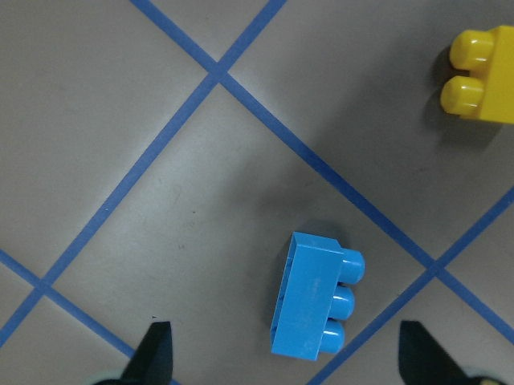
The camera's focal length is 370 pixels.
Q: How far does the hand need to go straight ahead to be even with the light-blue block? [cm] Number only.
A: 12.6
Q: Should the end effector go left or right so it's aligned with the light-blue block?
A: right
